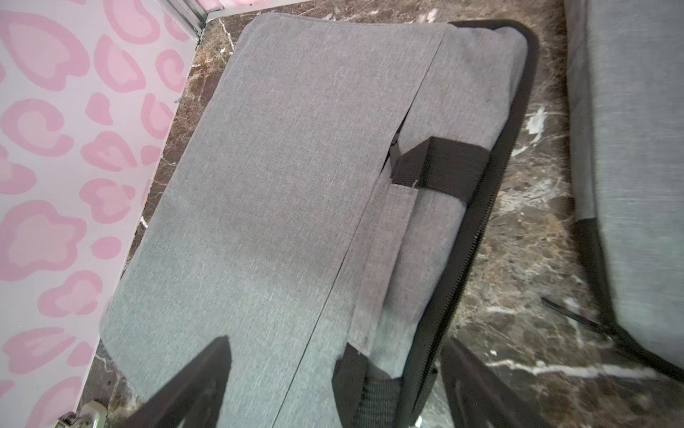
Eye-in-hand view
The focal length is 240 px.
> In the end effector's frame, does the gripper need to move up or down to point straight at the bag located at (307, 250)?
down
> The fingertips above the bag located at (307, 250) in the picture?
no
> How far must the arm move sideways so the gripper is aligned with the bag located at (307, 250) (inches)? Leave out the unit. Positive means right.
-0.8
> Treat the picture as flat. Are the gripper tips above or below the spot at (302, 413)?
above
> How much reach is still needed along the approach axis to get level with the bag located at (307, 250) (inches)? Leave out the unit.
3.7
